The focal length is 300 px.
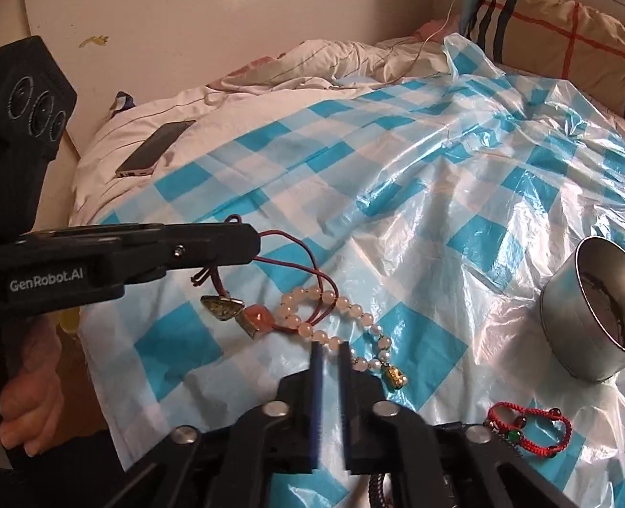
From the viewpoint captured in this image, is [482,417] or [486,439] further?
[482,417]

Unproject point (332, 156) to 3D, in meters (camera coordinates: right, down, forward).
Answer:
(0.020, -0.106, 0.306)

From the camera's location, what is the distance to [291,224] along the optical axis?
10.33 inches

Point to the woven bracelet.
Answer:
(528, 426)

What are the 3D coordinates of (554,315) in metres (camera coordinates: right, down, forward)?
(0.164, 0.038, 0.147)

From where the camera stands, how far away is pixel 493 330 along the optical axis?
0.522 feet

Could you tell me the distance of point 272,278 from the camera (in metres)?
0.210

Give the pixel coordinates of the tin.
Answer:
(598, 314)

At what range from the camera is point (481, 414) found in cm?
12.7

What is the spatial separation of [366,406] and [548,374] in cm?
15.3

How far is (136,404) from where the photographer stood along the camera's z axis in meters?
0.144

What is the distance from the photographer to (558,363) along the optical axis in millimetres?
138

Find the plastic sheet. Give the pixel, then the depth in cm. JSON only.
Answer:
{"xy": [426, 208], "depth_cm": 23.6}

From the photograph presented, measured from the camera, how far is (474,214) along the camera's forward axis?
0.223 metres

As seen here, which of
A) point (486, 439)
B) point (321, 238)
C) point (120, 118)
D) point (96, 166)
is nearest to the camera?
point (486, 439)

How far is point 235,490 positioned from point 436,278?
0.593 ft

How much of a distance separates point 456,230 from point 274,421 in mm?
199

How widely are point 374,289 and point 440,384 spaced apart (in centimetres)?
7.5

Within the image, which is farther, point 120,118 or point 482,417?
point 120,118

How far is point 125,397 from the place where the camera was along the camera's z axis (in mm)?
148

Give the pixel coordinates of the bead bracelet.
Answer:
(330, 316)
